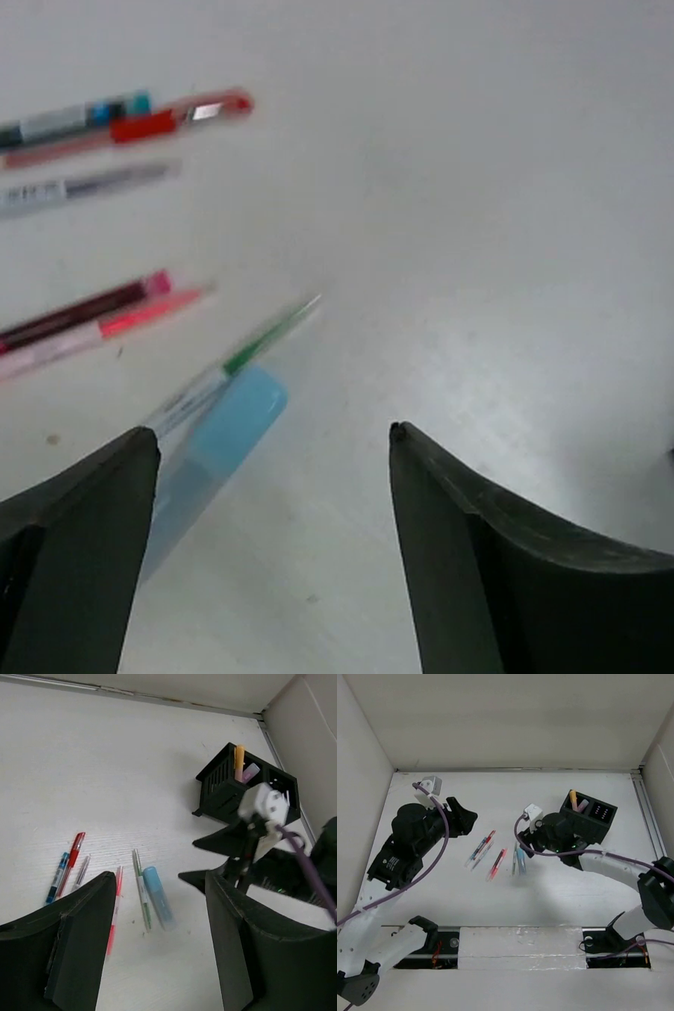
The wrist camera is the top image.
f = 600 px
How far are you from the marker @ <215, 447>? Measure from the fingertips.
About 98 mm

